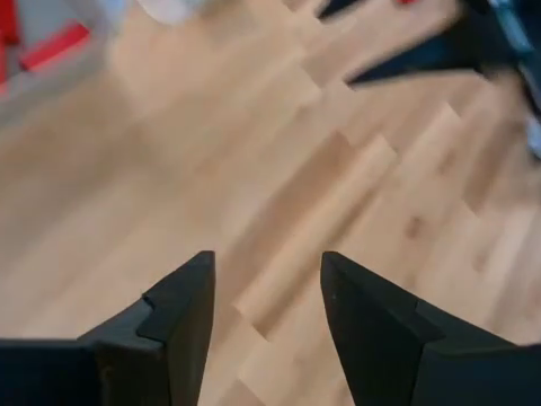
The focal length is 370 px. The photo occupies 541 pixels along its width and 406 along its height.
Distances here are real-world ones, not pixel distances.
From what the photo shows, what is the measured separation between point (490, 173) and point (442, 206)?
0.412 feet

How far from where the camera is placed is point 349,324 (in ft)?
0.289

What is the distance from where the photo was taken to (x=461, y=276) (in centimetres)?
46.3

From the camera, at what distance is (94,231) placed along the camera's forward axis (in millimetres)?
276

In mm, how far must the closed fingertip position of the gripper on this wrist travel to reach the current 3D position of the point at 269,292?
235

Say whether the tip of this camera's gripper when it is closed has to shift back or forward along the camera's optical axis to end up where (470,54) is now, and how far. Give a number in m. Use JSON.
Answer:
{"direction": "forward", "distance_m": 0.114}

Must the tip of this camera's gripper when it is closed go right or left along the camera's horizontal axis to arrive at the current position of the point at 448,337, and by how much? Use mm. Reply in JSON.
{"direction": "right", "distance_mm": 28}

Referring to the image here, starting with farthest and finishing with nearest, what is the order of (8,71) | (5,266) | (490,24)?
(8,71) → (5,266) → (490,24)

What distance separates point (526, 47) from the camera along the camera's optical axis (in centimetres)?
20.1

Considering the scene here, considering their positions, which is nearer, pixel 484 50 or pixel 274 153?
pixel 484 50

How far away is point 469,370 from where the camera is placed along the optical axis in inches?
2.09

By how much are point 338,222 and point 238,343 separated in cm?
16.2

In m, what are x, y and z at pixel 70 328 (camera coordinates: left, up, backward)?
(0.146, -0.092, -0.253)

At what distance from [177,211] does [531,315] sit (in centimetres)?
48.9

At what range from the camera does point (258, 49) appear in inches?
15.54

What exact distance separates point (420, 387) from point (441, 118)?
51.8 cm

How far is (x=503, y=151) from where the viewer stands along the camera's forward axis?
1.860 feet

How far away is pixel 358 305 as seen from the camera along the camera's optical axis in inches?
3.30

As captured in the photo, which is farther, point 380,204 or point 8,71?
point 380,204

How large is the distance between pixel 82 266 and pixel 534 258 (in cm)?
58.4

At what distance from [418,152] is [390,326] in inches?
17.56

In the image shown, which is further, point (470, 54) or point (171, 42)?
point (171, 42)

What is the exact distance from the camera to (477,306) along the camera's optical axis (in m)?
0.464

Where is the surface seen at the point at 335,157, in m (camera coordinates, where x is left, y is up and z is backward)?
(-0.070, 0.050, -0.411)

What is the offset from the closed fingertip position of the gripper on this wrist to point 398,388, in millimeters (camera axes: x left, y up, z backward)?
(-23, -15, 40)

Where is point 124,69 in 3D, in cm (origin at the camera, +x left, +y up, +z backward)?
(13.1, 12.0, -31.7)

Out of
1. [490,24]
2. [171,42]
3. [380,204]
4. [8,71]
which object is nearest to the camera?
[490,24]
